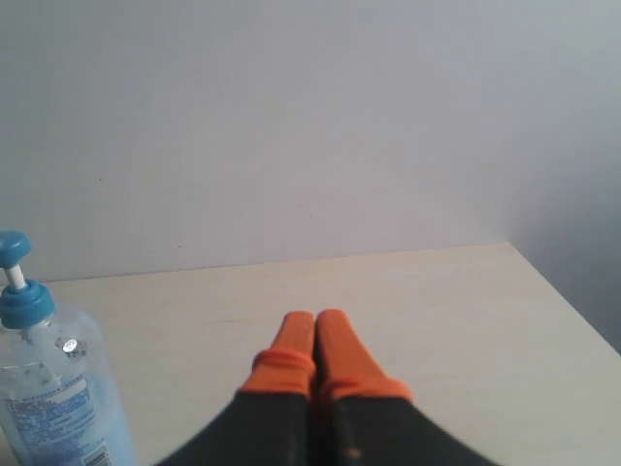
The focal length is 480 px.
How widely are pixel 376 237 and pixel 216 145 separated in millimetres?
295

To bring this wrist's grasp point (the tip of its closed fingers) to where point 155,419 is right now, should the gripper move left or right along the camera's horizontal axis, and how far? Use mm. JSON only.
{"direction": "left", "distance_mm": 163}

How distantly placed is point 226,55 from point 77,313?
381 millimetres

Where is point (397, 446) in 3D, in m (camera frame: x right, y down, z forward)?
(0.012, 0.031, 0.064)

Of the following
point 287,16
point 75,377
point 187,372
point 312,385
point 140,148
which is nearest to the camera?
point 312,385

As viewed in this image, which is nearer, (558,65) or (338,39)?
(338,39)

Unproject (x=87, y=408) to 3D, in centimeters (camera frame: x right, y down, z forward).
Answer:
(-17.2, 15.2, 37.7)

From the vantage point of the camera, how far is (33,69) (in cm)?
61.1

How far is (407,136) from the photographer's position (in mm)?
704

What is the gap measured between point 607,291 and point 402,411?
0.978 metres

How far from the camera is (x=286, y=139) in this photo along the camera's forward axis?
688 mm

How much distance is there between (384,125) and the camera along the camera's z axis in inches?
27.29

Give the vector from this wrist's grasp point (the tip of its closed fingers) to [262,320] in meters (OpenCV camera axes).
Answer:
(-0.064, 0.111, 0.528)

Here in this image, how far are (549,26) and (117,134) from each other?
23.78 inches

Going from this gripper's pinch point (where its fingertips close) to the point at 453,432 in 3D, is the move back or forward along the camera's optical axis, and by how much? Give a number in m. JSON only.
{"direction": "forward", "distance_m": 0.365}

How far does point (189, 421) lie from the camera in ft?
1.659

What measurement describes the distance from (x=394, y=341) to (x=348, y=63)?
36.9 cm

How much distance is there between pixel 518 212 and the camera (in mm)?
785

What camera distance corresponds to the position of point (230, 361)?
1.912 feet

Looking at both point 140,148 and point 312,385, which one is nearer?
point 312,385

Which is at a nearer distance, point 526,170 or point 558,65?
point 558,65

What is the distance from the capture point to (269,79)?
2.118 feet

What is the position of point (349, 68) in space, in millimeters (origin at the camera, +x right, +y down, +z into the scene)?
(56, -197, 650)

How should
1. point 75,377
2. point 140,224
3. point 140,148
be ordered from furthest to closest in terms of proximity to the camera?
point 140,224 → point 140,148 → point 75,377

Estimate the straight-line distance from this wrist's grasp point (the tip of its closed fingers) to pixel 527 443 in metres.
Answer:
0.452

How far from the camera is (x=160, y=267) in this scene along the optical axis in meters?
0.764

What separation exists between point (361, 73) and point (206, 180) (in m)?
0.269
